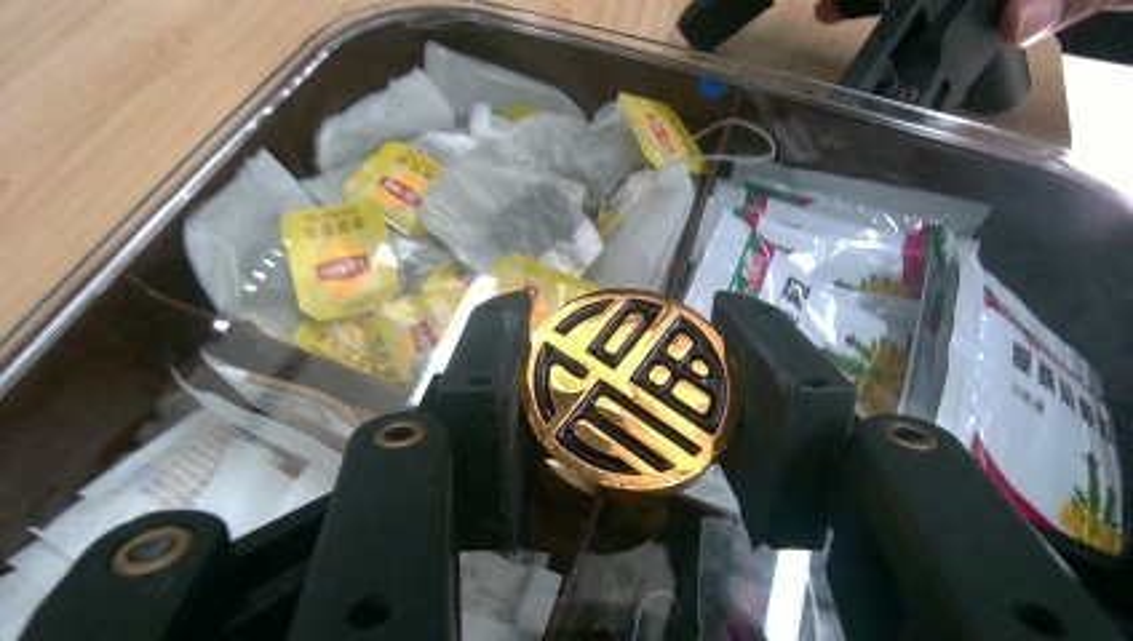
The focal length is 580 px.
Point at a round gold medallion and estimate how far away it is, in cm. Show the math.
Pixel: (629, 391)
Edges: (527, 392), (730, 392)
Size in the image = 730 − 527 = 203 px
True size ≈ 3.2 cm
Distance from the camera = focal length × true size ÷ size in the image = 580 × 3.2 ÷ 203 = 9.1 cm
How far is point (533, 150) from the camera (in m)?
0.18
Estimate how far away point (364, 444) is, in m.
0.07
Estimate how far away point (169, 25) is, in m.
0.28
